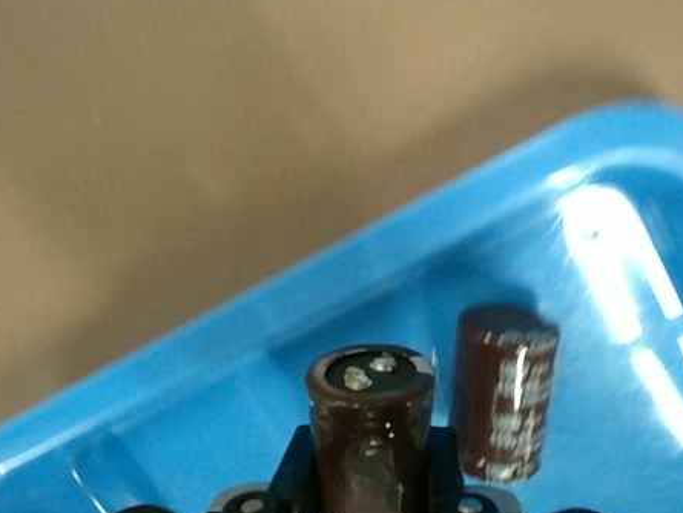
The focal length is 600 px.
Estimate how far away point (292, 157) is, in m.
0.179
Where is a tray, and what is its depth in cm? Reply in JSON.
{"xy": [653, 192], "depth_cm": 16.1}
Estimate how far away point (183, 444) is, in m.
0.207
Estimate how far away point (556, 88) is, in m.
0.169
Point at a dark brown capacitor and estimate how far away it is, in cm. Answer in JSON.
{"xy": [372, 415], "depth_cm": 12.5}
